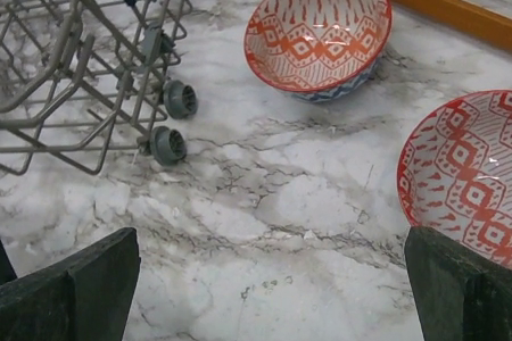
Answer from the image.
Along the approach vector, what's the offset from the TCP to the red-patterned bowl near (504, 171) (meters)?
0.116 m
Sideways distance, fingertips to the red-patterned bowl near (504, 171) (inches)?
6.1 in right
